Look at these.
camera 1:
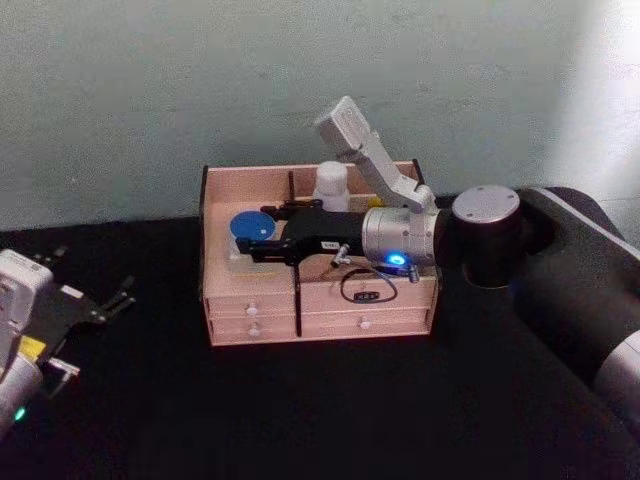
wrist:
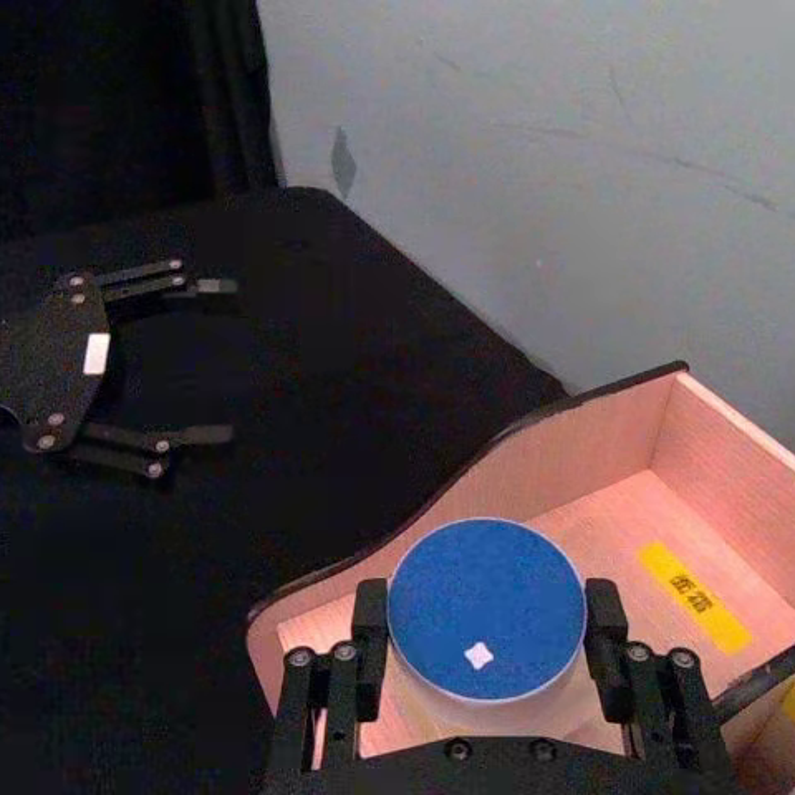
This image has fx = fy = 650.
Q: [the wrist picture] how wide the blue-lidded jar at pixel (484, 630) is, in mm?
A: ~47 mm
